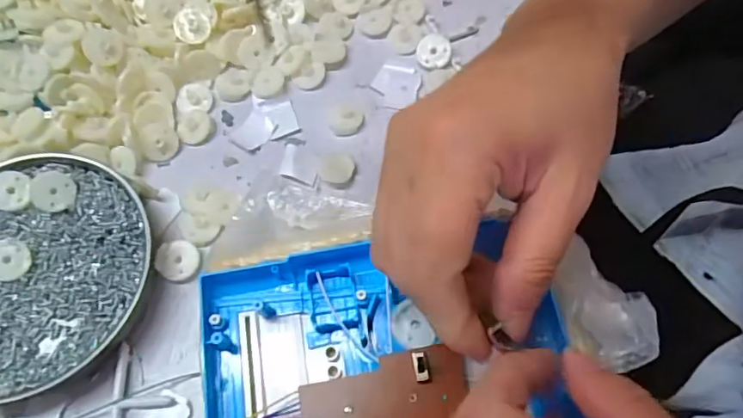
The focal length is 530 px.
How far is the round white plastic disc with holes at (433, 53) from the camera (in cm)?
35.2
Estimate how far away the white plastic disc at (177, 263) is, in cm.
30.0
